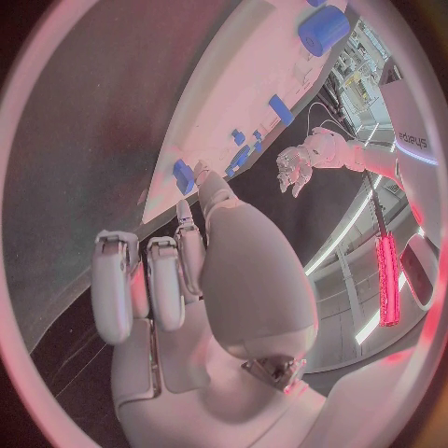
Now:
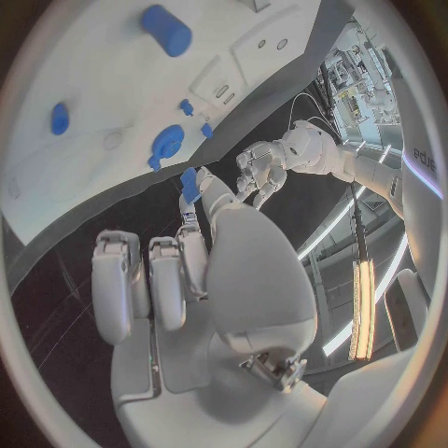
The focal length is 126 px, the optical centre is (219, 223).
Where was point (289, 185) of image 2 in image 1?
[315, 182]
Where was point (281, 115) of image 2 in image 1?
[300, 122]
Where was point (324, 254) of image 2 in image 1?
[351, 247]
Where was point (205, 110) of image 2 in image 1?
[261, 136]
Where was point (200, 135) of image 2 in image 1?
[252, 152]
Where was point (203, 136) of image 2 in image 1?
[252, 152]
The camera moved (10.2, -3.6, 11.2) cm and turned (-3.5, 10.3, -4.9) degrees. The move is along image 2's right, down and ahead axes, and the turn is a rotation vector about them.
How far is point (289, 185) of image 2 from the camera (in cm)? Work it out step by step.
Match in image 1: (315, 182)
Lens distortion: too large to triangulate
Depth ≈ 102.4 cm
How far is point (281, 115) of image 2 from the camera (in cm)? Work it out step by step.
Match in image 1: (300, 122)
Lens distortion: too large to triangulate
Depth ≈ 53.2 cm
